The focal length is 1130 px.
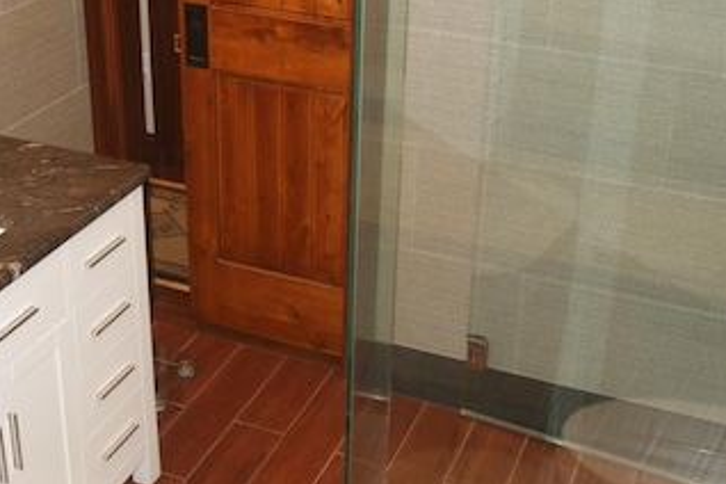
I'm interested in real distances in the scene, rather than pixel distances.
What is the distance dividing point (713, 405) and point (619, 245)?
476 millimetres

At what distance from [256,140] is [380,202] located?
1.20 metres

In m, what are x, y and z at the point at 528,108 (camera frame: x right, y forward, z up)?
(0.39, 2.62, 0.31)

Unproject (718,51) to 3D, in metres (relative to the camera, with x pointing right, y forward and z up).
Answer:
(0.77, 2.43, 0.41)

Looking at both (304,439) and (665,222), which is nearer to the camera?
(665,222)

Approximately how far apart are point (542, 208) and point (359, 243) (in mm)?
727

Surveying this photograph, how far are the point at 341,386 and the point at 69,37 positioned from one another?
1.30 metres

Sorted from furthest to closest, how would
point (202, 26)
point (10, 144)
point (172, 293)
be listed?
point (172, 293)
point (202, 26)
point (10, 144)

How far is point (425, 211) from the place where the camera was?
275 cm

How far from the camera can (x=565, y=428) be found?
9.21 feet

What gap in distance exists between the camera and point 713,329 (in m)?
2.69

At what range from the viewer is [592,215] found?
2.64 metres

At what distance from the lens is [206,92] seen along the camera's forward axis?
333 centimetres

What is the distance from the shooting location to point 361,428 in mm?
2278

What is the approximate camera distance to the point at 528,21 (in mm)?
2567

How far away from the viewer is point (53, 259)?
93.7 inches

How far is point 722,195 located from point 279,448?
1.37m

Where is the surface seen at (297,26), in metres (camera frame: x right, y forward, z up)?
(-0.18, 3.11, 0.60)

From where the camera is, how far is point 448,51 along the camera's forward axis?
108 inches

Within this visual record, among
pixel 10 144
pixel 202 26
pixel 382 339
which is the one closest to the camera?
pixel 382 339

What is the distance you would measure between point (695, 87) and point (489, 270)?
2.30 ft

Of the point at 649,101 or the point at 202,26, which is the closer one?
the point at 649,101
